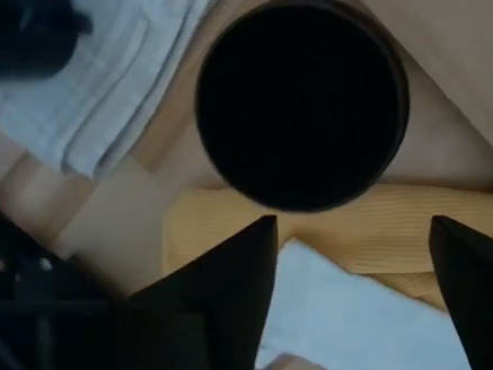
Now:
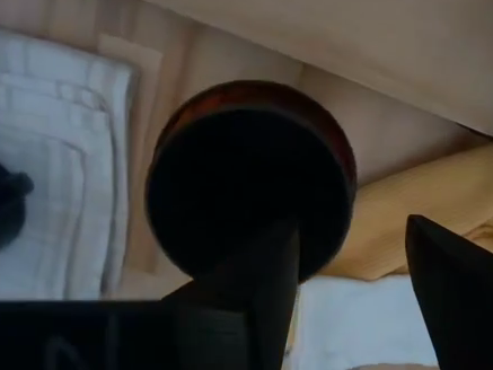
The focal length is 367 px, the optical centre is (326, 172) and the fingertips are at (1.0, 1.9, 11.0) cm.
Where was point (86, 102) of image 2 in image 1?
out of view
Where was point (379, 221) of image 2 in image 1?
[385, 221]
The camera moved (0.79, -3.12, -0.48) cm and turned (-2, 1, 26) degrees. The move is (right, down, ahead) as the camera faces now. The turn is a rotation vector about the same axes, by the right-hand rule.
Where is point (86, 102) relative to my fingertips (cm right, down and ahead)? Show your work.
In image 1: out of view, so can't triangulate
Estimated depth: about 24.0 cm
Right of the camera: about -15.9 cm
Down from the camera: about -4.7 cm
Offset = (right, down, depth) - fingertips = (-15.9, -4.7, 24.0) - (1.0, 1.9, 11.0) = (-16.9, -6.6, 13.0) cm
Would closing now pinch that exact spot? no
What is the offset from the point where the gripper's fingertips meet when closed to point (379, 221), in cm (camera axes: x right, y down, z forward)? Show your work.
In image 1: (385, 221)
Lens distortion: small
Corrected for the turn = (385, 221) rotated by (2, -1, -26) degrees = (391, 179)
Parallax in y = 179 - 221 = -42 px
Pixels from centre = 179 - 172 = 7 px
Depth = (focal length * move down - pixels from centre * move ahead) / parallax = (367 * (-3.12) - 7 * (-0.48)) / (-42) = (-1145.04 - (-3.36)) / (-42) = -1141.68 / (-42) = 27.2 cm
Right of the camera = (x - centre x) * depth / focal length = (379 - 326) * 27.2 / 367 = 3.9 cm
Down from the camera = (y - centre y) * depth / focal length = (221 - 172) * 27.2 / 367 = 3.6 cm
Offset = (right, down, depth) - fingertips = (3.9, 3.6, 27.2) - (1.0, 1.9, 11.0) = (2.9, 1.7, 16.2) cm
Would closing now pinch that exact spot? no
